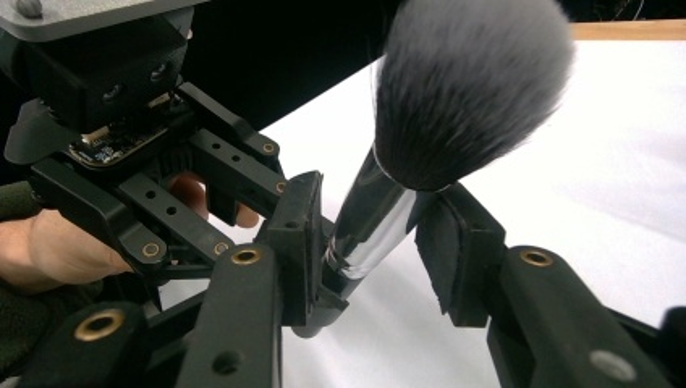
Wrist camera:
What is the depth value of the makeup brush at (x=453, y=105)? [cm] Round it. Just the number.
6
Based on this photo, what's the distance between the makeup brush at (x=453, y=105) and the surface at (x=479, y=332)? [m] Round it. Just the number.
0.16
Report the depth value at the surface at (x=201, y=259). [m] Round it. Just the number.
0.12
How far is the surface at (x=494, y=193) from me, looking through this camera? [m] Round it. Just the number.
0.25
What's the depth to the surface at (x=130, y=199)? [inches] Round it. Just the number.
5
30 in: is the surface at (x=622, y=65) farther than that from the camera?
No.
